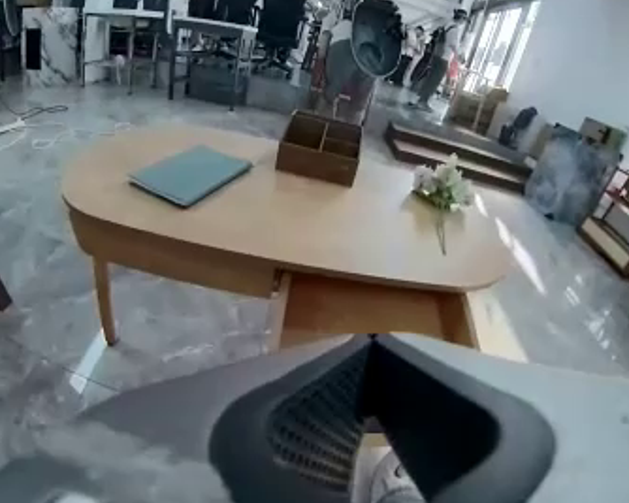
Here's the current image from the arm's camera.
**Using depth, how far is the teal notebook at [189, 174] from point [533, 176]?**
I'd say 111.8 inches.

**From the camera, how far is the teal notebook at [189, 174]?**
It's roughly 21.6 inches from the lens.

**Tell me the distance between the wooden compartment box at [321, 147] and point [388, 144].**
I get 84.7 inches.

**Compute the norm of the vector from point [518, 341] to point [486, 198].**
That's roughly 57.0 inches.

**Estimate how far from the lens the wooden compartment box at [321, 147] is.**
It's about 24.8 inches away.

